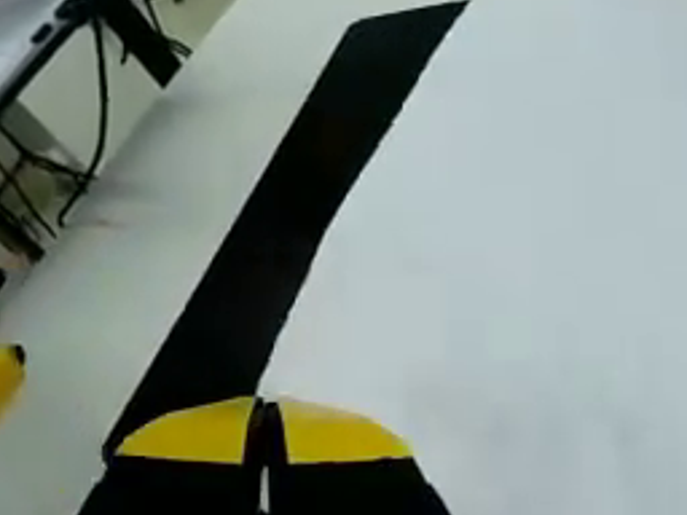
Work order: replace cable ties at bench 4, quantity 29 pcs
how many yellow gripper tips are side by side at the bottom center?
two
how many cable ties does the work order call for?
29 pcs
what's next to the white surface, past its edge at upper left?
dark cables
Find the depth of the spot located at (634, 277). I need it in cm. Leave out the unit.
17.5
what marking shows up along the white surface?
a wide black stripe
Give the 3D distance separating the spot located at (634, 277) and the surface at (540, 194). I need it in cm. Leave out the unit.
5.6
